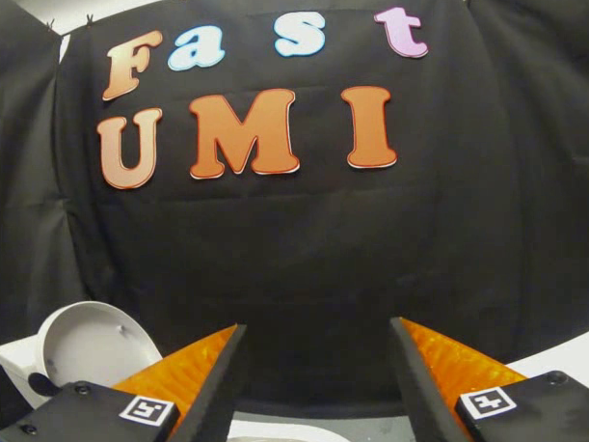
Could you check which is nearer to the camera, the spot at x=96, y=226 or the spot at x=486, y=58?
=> The spot at x=486, y=58.
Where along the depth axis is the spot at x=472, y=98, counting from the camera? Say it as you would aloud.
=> One hundred one centimetres.
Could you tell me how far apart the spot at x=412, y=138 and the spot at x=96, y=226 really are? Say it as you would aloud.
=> One hundred thirty-eight centimetres.
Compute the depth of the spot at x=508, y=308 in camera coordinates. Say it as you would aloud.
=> One hundred one centimetres.
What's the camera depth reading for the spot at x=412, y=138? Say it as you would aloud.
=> One hundred five centimetres.
